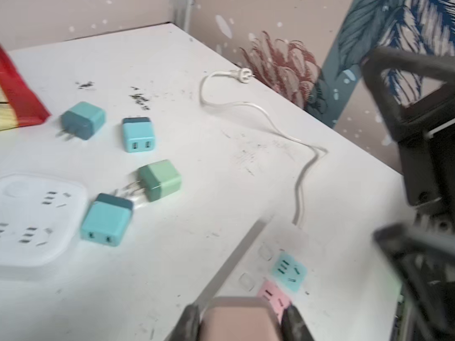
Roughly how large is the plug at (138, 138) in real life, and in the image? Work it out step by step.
Real size ≈ 4.8 cm
Opposite edges: (136, 117), (140, 151)
Size in pixels = √((140 - 136)² + (151 - 117)²) = 34 px
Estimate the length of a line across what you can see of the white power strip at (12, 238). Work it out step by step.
Real size ≈ 9.8 cm
Opposite edges: (5, 275), (27, 174)
Size in pixels = √((27 - 5)² + (275 - 174)²) = 103 px
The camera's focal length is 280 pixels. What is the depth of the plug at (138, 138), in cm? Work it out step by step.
Distance from the camera = focal length · real size / size in pixels = 280 · 4.8 / 34 = 39.5 cm
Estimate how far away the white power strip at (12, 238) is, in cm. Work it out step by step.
Distance from the camera = focal length · real size / size in pixels = 280 · 9.8 / 103 = 26.6 cm
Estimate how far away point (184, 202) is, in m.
0.375
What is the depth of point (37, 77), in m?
0.461
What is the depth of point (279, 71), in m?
0.696
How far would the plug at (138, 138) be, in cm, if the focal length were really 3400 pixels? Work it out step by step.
Distance from the camera = focal length · real size / size in pixels = 3400 · 4.8 / 34 = 480.0 cm
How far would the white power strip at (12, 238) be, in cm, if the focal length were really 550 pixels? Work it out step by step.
Distance from the camera = focal length · real size / size in pixels = 550 · 9.8 / 103 = 52.3 cm
